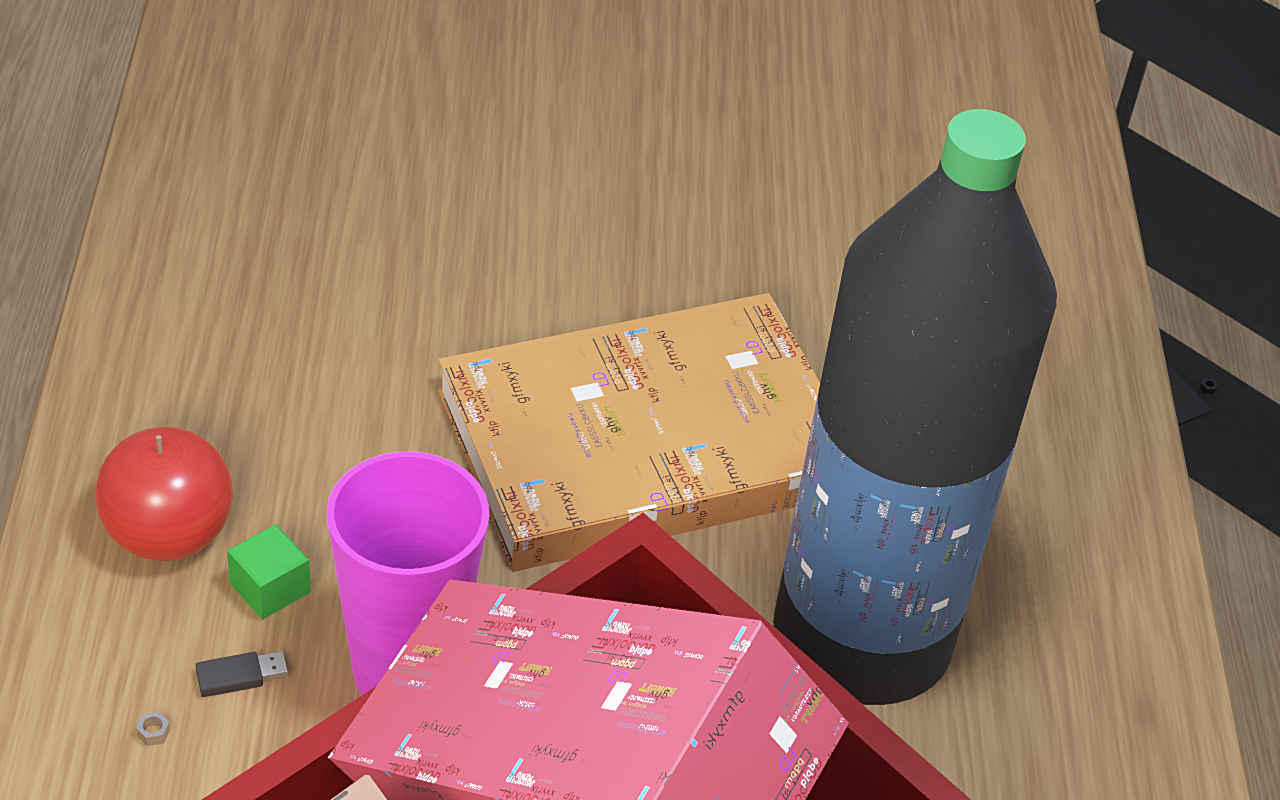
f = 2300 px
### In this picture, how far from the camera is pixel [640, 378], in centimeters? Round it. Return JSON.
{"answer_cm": 118}

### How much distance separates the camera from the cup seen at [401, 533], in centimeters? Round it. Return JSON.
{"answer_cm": 104}

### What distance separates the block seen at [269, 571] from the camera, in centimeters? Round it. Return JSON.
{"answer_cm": 107}

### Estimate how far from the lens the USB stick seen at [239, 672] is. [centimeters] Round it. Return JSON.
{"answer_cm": 105}

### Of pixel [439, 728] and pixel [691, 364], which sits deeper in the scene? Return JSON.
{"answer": "pixel [691, 364]"}

